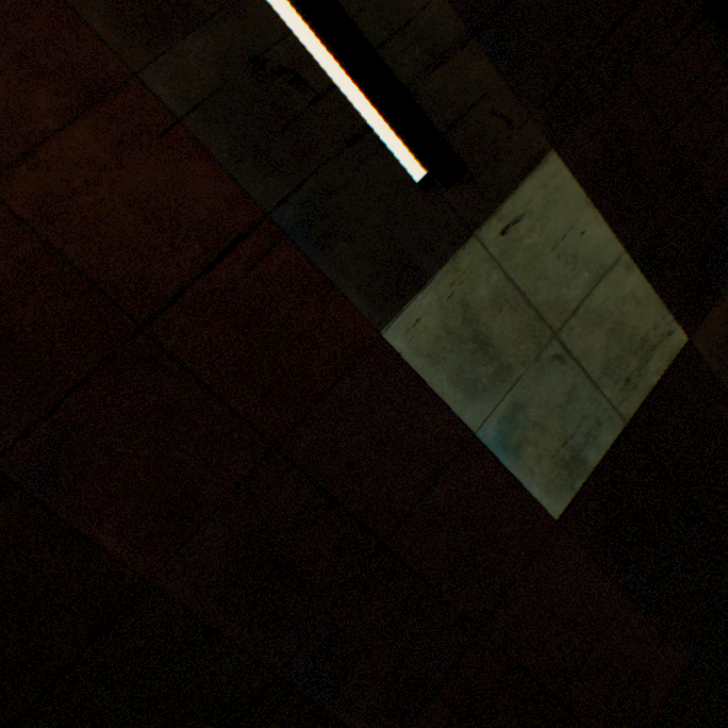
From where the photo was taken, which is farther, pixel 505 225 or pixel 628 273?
pixel 628 273

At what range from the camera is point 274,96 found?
4.40 m

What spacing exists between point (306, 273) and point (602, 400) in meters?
3.78

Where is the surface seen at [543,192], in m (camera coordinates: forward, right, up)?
(5.27, 2.03, 1.93)

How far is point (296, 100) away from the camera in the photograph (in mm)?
4463

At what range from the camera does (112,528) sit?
3.89m

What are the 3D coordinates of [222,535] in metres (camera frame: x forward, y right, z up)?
(4.14, -1.26, -1.55)

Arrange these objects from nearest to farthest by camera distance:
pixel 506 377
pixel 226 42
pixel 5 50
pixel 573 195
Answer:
pixel 5 50
pixel 226 42
pixel 506 377
pixel 573 195

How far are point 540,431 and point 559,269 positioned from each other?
188cm

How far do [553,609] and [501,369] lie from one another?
2883mm

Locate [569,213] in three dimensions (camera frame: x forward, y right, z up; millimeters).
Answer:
(5370, 2385, 1727)

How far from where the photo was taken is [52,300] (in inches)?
151

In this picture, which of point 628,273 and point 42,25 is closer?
point 42,25

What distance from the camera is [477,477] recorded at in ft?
16.1

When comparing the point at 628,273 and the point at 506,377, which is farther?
the point at 628,273

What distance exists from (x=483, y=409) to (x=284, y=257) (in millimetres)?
2577

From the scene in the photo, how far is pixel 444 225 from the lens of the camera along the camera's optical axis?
16.0 ft

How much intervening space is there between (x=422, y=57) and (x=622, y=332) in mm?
3818

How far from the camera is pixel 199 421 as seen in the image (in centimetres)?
411

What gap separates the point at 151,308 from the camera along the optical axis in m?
4.04

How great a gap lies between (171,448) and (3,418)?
1.23 metres

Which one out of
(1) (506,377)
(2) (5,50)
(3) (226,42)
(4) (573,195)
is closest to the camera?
(2) (5,50)

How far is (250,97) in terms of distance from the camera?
434 cm
